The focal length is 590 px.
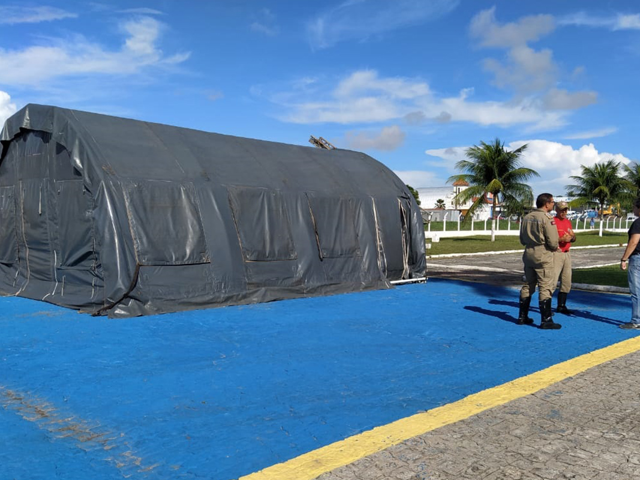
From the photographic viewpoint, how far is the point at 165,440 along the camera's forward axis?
173 inches

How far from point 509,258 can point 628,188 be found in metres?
29.5

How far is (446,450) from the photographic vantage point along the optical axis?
4.19 m

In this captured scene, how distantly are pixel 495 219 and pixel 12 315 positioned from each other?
113ft

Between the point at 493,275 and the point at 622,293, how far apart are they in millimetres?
4489

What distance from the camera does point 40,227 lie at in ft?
38.1

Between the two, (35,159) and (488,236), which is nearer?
(35,159)

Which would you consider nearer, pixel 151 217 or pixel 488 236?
pixel 151 217

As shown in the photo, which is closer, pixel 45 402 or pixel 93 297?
pixel 45 402

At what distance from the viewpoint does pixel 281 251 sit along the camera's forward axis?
12.1 metres

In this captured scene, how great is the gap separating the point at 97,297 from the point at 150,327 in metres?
1.82

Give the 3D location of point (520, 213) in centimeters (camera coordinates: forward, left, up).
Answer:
(3846, -1291, 168)

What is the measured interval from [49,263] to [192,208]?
3.10m

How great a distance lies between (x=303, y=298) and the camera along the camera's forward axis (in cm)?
1192

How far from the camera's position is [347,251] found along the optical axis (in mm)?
13236

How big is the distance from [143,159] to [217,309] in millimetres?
3117

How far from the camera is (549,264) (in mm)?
8766

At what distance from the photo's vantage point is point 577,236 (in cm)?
4813

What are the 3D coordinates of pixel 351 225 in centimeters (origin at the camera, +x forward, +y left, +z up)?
(1354, -72, 34)

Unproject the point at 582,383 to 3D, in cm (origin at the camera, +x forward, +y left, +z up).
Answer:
(595, -262, -142)

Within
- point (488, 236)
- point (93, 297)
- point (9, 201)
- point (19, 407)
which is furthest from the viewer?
point (488, 236)

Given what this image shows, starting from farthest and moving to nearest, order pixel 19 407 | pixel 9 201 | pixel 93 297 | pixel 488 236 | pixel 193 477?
1. pixel 488 236
2. pixel 9 201
3. pixel 93 297
4. pixel 19 407
5. pixel 193 477

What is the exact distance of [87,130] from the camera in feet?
34.4
